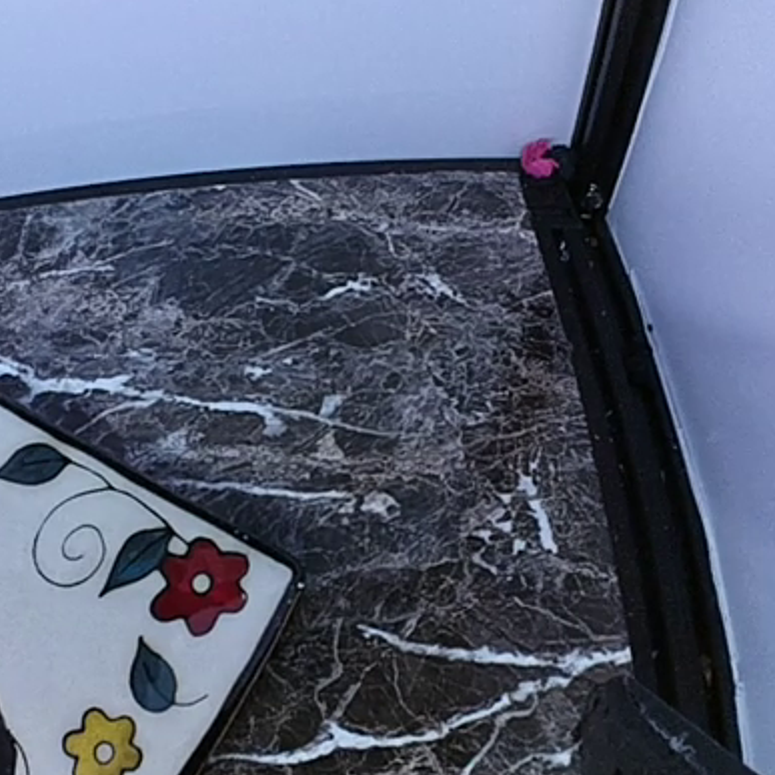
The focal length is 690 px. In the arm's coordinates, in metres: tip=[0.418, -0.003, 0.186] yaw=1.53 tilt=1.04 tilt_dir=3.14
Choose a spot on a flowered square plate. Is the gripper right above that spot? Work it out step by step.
Flowered square plate: at (15, 561)
Where the gripper would land: (331, 768)
Gap right in the picture: about -0.141 m
Gap up in the picture: about 0.085 m
Picture right, in the arm's axes = (cos(yaw), sin(yaw)) = (cos(1.53), sin(1.53)) = (0.041, 0.999)
Picture up, in the arm's axes = (-sin(yaw), cos(yaw)) = (-0.999, 0.041)
Move = gap right * picture right + gap up * picture up = -0.141 * (0.041, 0.999) + 0.085 * (-0.999, 0.041) = (-0.091, -0.137) m
Target = tip + move = (0.418, -0.003) + (-0.091, -0.137) = (0.327, -0.140) m
Distance to move = sqrt((-0.091)^2 + (-0.137)^2) = 0.164 m
Lined up (within 0.02 m)? 0.164 >= 0.02, so no
